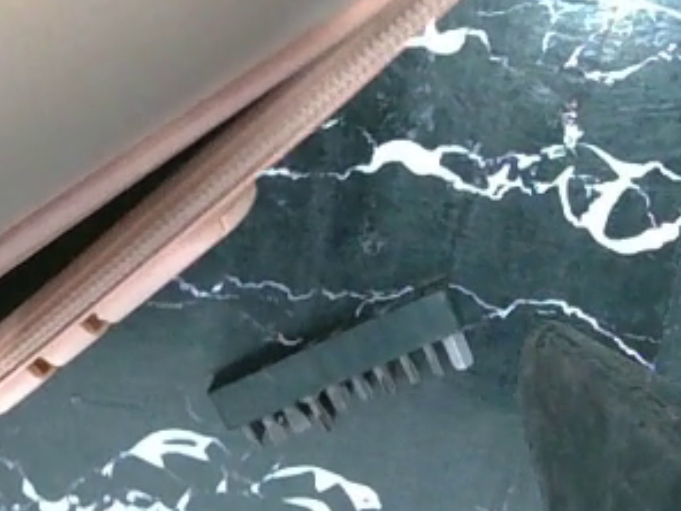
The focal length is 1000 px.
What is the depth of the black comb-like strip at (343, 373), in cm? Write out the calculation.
Actual span ≈ 7.6 cm
Edge pixels: (222, 425), (461, 324)
Apparent span = √((461 − 222)² + (425 − 324)²) = 259 px
Depth = focal length × actual span ÷ apparent span = 1000 × 7.6 ÷ 259 = 29.3 cm
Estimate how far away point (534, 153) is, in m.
0.274
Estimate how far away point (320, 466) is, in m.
0.304
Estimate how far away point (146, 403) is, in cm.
30.8
